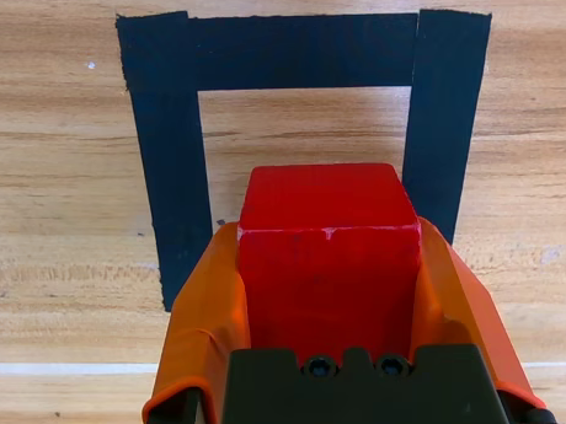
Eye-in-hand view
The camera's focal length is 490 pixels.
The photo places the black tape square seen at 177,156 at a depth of 15.2 centimeters.
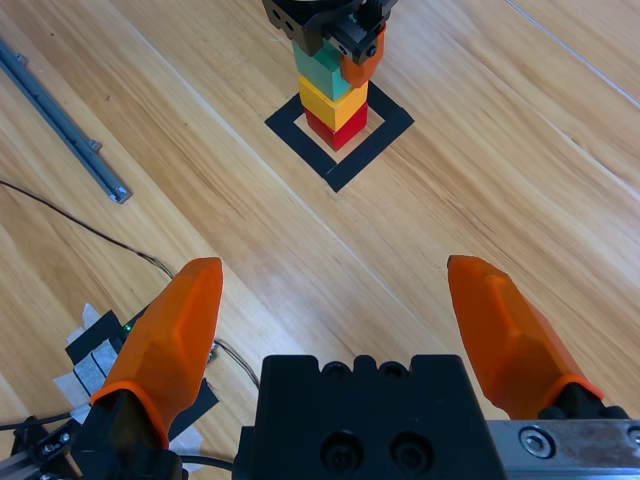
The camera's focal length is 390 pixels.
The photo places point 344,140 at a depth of 36.5 centimeters.
